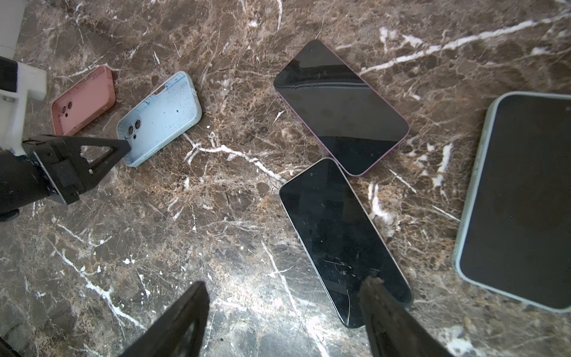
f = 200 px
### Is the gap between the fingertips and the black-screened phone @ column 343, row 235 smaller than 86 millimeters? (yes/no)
No.

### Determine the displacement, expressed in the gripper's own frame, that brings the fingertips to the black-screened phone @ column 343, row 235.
Right by 58 millimeters; down by 47 millimeters; forward by 88 millimeters.

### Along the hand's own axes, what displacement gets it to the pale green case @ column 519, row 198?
Right by 187 millimeters; up by 3 millimeters; forward by 70 millimeters.

